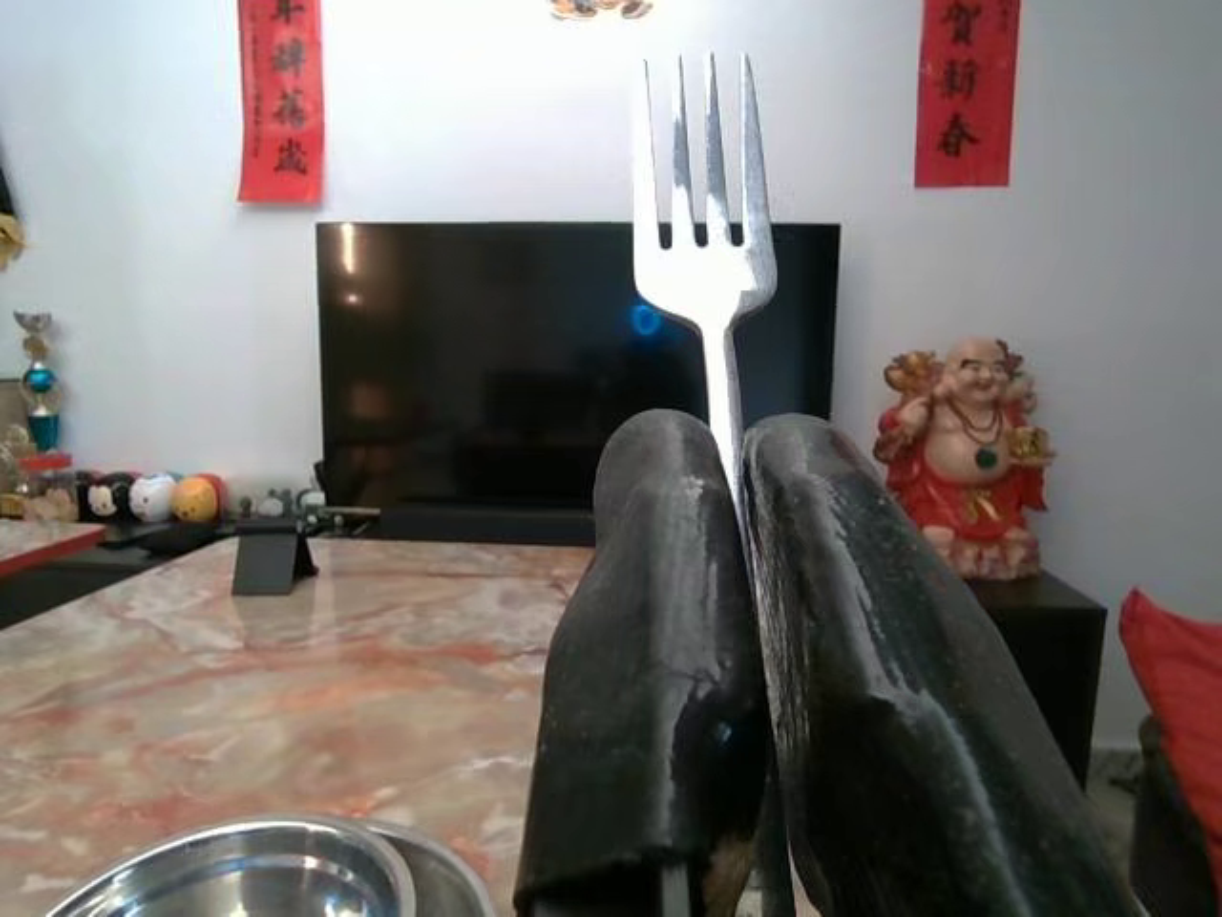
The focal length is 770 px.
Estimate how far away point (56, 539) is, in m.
1.006
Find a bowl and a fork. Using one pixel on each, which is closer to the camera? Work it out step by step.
Bowl: pixel (231, 875), depth ~ 31.6 cm
Fork: pixel (705, 279), depth ~ 12.1 cm
Compare the depths: 12.1 < 31.6
Closer: fork
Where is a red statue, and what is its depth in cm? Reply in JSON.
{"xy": [969, 455], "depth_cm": 137.9}
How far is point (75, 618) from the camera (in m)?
0.723
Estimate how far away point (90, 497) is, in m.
1.698
